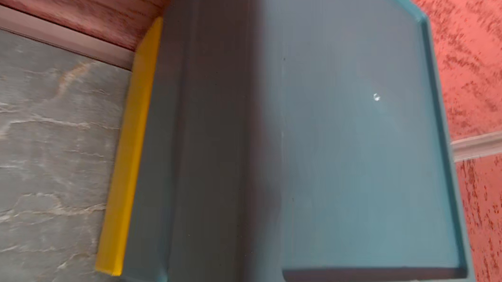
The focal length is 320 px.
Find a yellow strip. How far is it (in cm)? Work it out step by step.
Pixel: (131, 148)
Edges: (107, 274), (148, 30)
Size in pixels = √((148 - 107)² + (274 - 30)²) = 247 px
Real size ≈ 19.9 cm
Depth = focal length × real size / size in pixels = 320 × 19.9 / 247 = 25.8 cm
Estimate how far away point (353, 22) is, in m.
0.196
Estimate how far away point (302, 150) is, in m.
0.139
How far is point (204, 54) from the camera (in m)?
0.186
